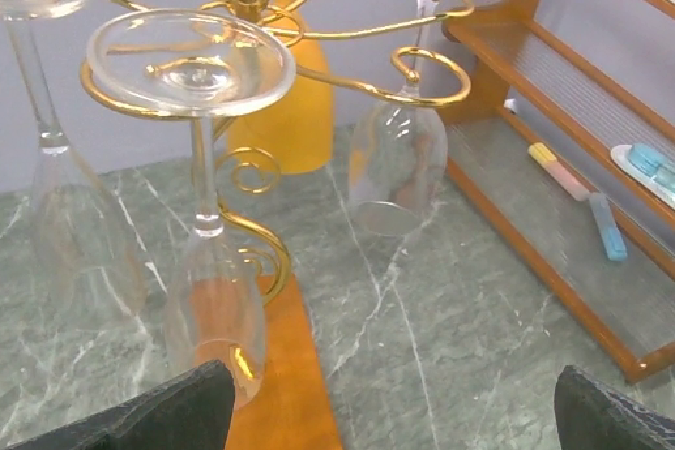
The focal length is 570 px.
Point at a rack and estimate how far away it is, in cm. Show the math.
Location: (641, 301)
Edges: (511, 245), (657, 115)
Size in pixels = √((657 − 511)² + (245 − 115)²) = 195 px
Actual size ≈ 22.8 cm
Depth = focal length × actual size ÷ size in pixels = 570 × 22.8 ÷ 195 = 66.6 cm
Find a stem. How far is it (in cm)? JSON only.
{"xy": [22, 38], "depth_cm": 23.6}
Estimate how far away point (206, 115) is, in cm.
19.0
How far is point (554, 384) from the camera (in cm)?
57.6
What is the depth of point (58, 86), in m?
0.567
